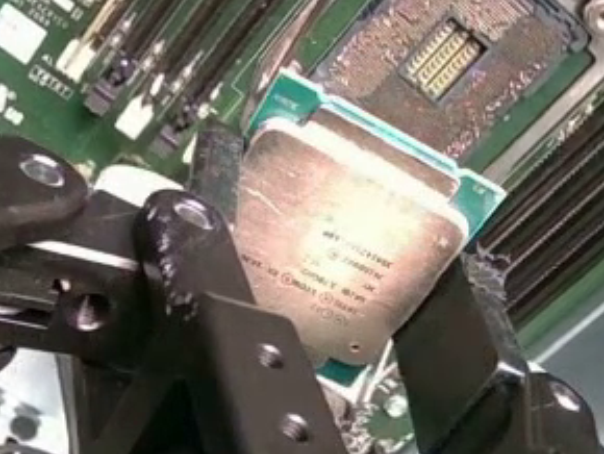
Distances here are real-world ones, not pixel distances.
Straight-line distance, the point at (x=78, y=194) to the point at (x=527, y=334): 19.8 cm.
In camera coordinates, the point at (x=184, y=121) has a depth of 22.6 cm.
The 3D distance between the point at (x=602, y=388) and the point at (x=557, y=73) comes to 9.1 cm.
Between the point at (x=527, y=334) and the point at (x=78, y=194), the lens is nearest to the point at (x=78, y=194).
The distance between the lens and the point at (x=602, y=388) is 24.0 cm.
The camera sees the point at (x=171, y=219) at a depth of 11.0 cm.
